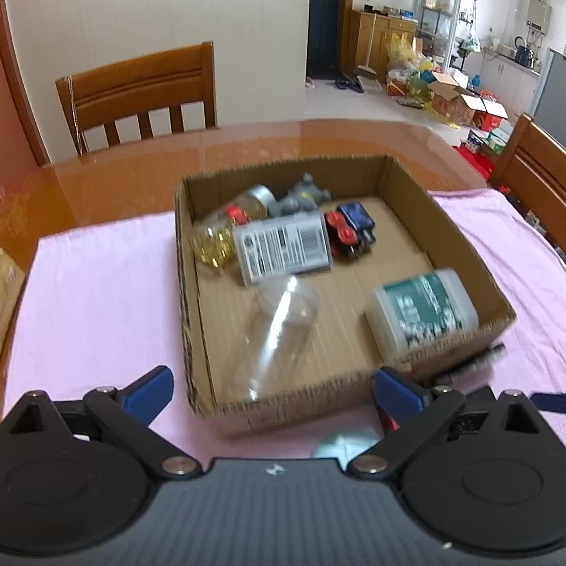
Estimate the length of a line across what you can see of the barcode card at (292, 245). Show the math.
True span ≈ 8.8 cm
Edge pixels: (236, 257), (328, 238)
Span in pixels = √((328 − 236)² + (257 − 238)²) = 94 px
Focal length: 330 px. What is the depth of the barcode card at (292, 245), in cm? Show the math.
Distance from the camera = focal length × true span ÷ span in pixels = 330 × 8.8 ÷ 94 = 30.9 cm
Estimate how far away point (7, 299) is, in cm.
27.9
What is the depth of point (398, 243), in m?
0.34
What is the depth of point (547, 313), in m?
0.30
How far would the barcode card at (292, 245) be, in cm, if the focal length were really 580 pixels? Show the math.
Distance from the camera = focal length × true span ÷ span in pixels = 580 × 8.8 ÷ 94 = 54.3 cm
